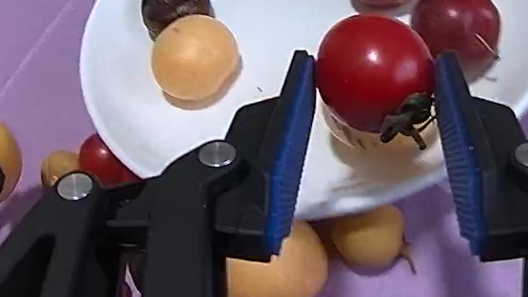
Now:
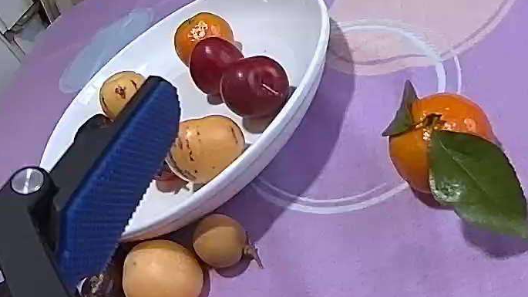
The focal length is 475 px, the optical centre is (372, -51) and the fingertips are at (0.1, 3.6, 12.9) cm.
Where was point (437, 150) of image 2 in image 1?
out of view
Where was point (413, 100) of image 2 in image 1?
out of view
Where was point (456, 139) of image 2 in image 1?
out of view
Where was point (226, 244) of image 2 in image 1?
[384, 246]
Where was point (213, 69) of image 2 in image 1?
out of view
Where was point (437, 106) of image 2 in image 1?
out of view
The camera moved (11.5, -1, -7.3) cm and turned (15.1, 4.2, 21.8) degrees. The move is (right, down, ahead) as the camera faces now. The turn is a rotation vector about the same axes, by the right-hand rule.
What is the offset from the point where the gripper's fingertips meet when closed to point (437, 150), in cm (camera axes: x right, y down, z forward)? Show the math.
Match in image 1: out of view, so can't triangulate
Estimated depth: about 17.0 cm
Right of the camera: about 2.5 cm
Down from the camera: about 7.7 cm
Offset = (right, down, depth) - fingertips = (2.5, 7.7, 17.0) - (0.1, 3.6, 12.9) = (2.4, 4.1, 4.1) cm
Between the fingers? no
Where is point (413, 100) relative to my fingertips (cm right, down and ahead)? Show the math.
Match in image 1: out of view, so can't triangulate
Estimated depth: about 20.7 cm
Right of the camera: about 1.9 cm
Down from the camera: about 6.8 cm
Offset = (right, down, depth) - fingertips = (1.9, 6.8, 20.7) - (0.1, 3.6, 12.9) = (1.8, 3.2, 7.8) cm
Between the fingers? no
